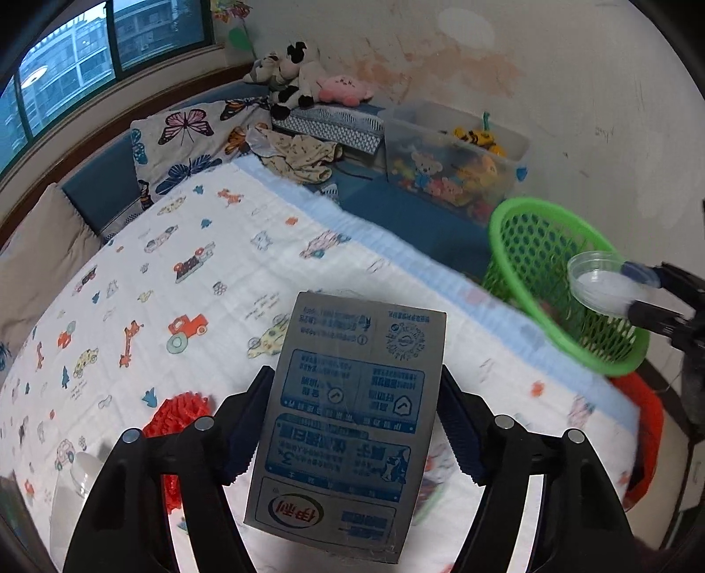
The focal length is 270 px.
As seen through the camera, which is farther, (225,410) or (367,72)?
(367,72)

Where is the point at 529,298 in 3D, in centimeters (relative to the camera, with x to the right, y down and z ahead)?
(16.0, -0.2, 20.5)

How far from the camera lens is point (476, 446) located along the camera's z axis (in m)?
0.07

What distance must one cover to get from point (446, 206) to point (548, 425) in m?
0.72

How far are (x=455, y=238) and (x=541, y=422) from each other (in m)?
0.62

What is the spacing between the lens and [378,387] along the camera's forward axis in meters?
0.09

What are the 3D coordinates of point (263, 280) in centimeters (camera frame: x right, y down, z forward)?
(-7.8, -1.7, 23.4)

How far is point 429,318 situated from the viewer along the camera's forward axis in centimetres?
10.3

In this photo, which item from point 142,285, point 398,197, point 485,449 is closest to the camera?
point 485,449

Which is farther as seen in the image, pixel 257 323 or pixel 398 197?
pixel 398 197

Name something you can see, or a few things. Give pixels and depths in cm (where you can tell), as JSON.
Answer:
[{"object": "cartoon-print bed sheet", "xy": [211, 273], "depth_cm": 24.1}, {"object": "white jar", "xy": [75, 485]}, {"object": "grey-and-blue milk carton", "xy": [348, 423], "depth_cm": 8.7}, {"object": "basket", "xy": [551, 282], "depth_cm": 38.3}, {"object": "clear toy bin", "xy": [454, 159]}, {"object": "lid", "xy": [599, 282]}]

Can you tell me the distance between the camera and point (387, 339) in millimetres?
101

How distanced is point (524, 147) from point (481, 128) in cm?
16.0

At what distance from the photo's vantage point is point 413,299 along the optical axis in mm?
220

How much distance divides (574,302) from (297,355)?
18.66 inches

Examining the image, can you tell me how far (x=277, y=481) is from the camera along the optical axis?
0.258ft

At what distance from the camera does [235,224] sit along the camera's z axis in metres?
0.28

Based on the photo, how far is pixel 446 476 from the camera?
142 mm
